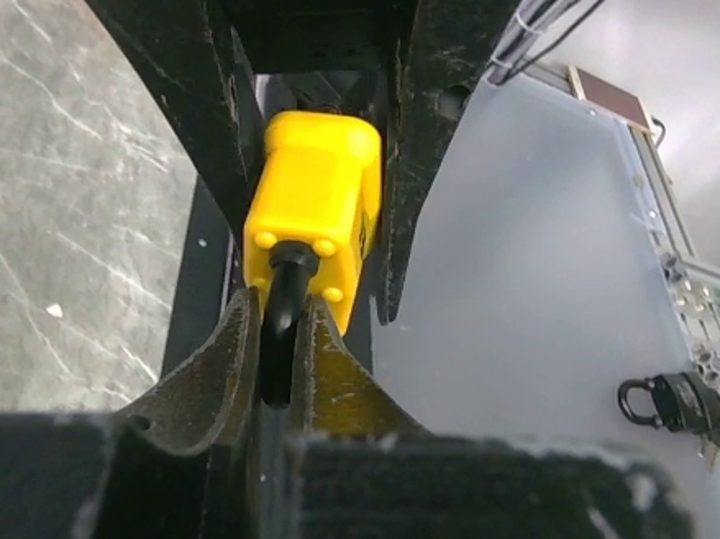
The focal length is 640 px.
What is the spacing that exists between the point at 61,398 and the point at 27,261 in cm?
9.5

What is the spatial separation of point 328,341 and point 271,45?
94mm

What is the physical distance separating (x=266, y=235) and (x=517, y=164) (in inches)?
24.86

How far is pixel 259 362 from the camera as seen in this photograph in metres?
0.099

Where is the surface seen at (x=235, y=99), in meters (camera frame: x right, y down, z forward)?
(-0.027, -0.037, 0.137)

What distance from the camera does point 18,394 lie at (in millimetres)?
361

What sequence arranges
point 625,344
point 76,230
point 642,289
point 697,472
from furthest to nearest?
point 642,289
point 625,344
point 697,472
point 76,230

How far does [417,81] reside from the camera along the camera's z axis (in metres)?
0.134

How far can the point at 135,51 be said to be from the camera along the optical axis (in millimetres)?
118

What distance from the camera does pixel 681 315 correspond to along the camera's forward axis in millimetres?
730

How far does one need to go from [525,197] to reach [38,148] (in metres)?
0.484

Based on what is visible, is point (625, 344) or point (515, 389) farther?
point (625, 344)

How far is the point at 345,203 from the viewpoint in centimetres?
13.6

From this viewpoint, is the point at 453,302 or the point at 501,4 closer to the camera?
the point at 501,4

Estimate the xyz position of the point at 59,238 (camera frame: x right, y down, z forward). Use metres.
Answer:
(-0.202, -0.021, 0.418)

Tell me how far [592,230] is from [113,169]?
51.6cm

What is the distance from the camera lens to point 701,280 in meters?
0.754

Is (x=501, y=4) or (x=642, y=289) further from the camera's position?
(x=642, y=289)

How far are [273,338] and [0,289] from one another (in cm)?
33.8

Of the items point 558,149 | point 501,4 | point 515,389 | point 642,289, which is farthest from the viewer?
point 558,149

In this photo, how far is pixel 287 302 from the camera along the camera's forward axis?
12.7 cm

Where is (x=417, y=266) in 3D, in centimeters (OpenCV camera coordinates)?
(4.9, -0.4, 56.5)

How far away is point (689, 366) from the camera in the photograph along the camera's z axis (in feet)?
2.256
